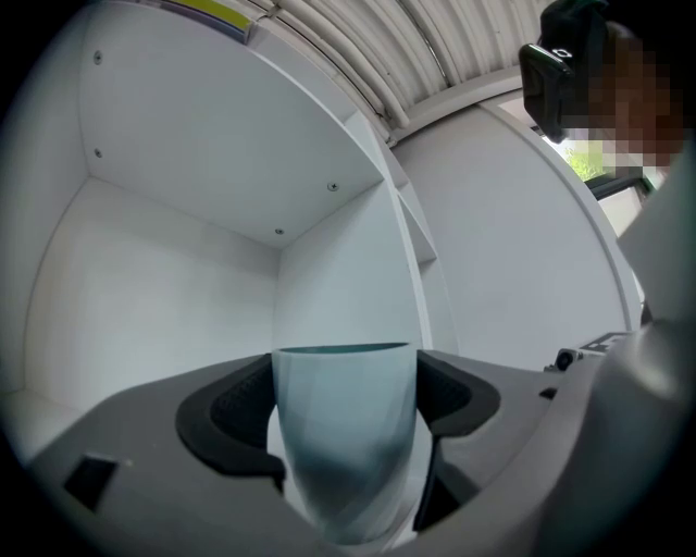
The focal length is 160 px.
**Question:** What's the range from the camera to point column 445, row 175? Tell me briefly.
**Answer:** 756mm.

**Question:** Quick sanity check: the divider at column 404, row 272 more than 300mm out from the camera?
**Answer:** Nope.

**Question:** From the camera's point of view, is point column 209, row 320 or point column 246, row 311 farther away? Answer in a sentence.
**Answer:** The farther one is point column 246, row 311.

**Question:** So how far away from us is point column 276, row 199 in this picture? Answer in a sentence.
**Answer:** It's about 195mm away.

